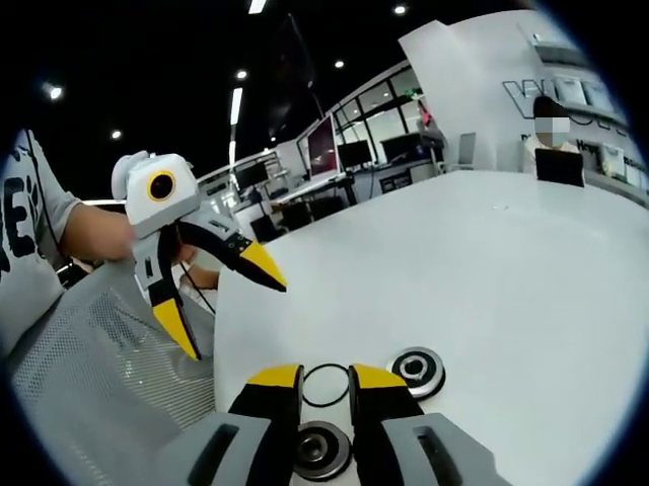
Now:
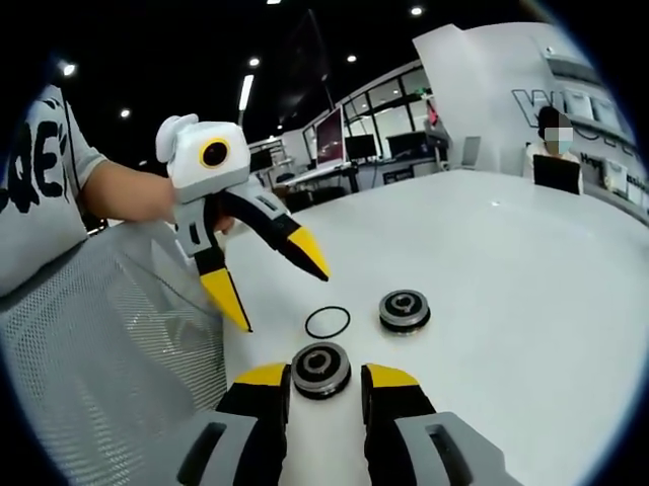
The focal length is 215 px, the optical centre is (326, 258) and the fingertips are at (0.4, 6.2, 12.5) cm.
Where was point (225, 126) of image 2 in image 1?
[168, 158]
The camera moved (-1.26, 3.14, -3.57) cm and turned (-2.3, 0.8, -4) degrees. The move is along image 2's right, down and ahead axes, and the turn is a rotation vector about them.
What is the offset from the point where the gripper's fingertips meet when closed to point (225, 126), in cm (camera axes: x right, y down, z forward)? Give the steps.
Same point in image 1: (168, 158)
Lens distortion: too large to triangulate
Depth ≈ 14.3 cm
Right of the camera ≈ -8.6 cm
Down from the camera ≈ -11.3 cm
From the fingertips = (right, down, depth) − fingertips = (-8.6, -11.3, 14.3) − (0.4, 6.2, 12.5) = (-9.0, -17.5, 1.8) cm
Between the fingers? no
